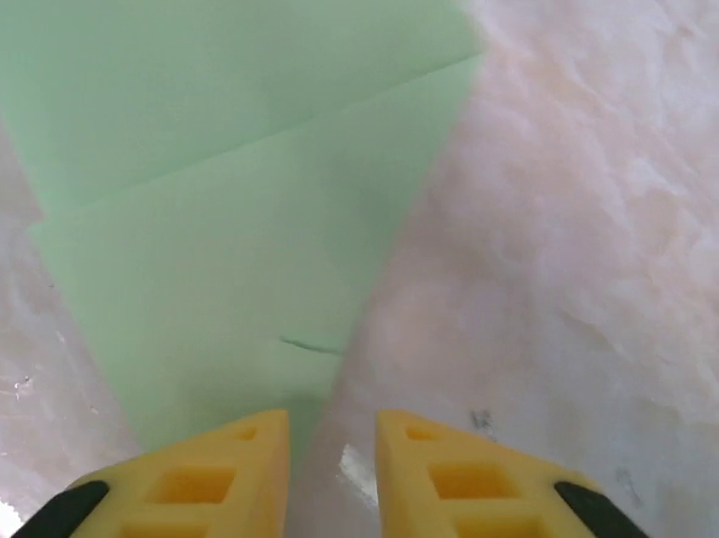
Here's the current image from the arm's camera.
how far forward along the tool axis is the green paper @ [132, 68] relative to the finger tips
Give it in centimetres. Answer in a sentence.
In the gripper's forward direction, the gap from the tips to the green paper @ [132, 68] measures 6.9 centimetres.
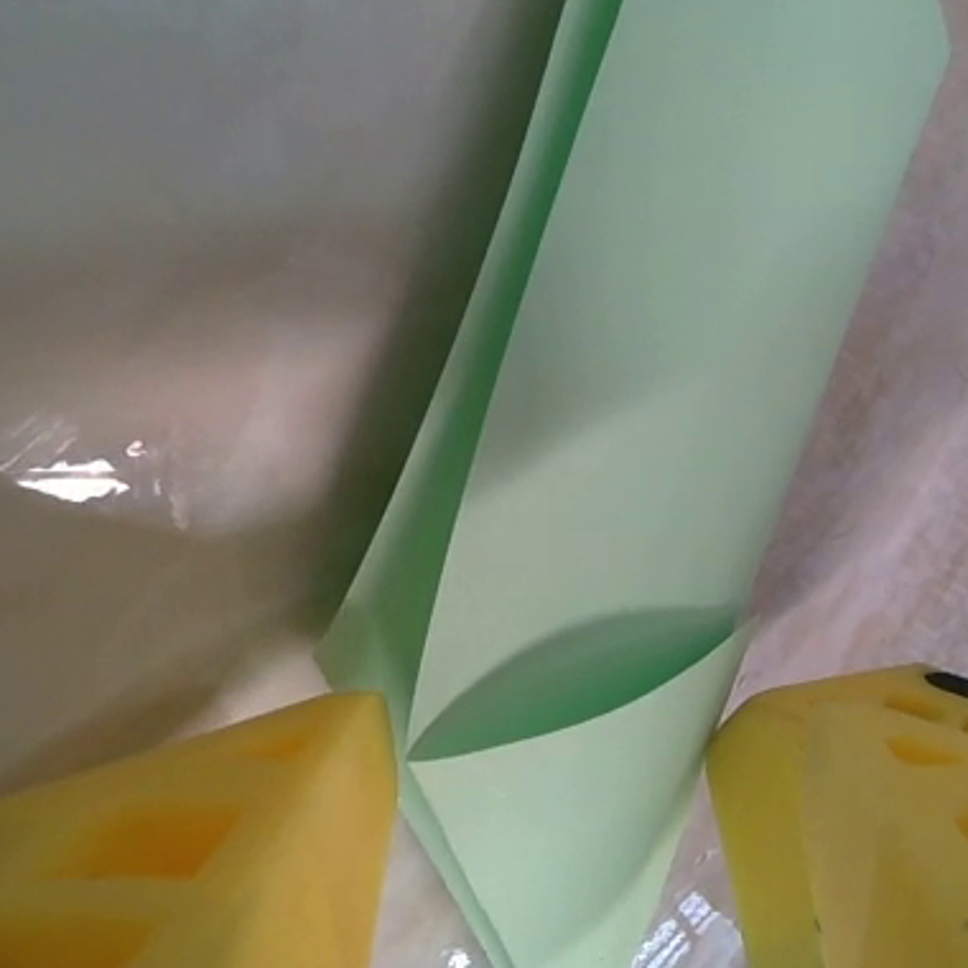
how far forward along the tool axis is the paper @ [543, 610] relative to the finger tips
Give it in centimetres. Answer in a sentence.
In the gripper's forward direction, the gap from the tips to the paper @ [543, 610] measures 1.6 centimetres.
